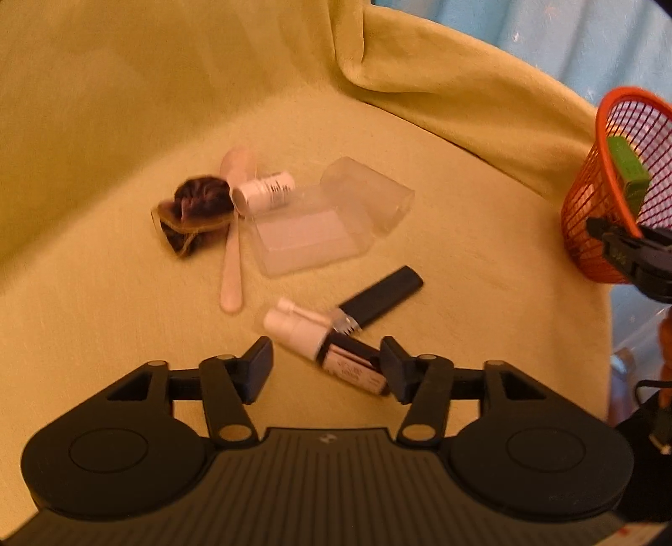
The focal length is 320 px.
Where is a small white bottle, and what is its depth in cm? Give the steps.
Position in the image: (264, 192)
Edge pixels: (259, 178), (270, 211)
Size in pixels = sqrt((270 - 259)^2 + (211 - 178)^2) = 35 px
True size ≈ 2.7 cm
Distance from the camera = focal length * true size / size in pixels = 320 * 2.7 / 35 = 24.7 cm
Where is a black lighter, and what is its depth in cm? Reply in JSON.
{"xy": [382, 298], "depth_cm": 21.3}
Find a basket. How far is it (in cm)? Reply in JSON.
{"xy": [584, 237], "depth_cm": 26.6}
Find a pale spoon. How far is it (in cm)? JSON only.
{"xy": [231, 268], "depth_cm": 21.4}
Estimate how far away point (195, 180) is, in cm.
22.0
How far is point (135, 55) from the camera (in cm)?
18.8
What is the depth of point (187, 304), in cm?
19.3
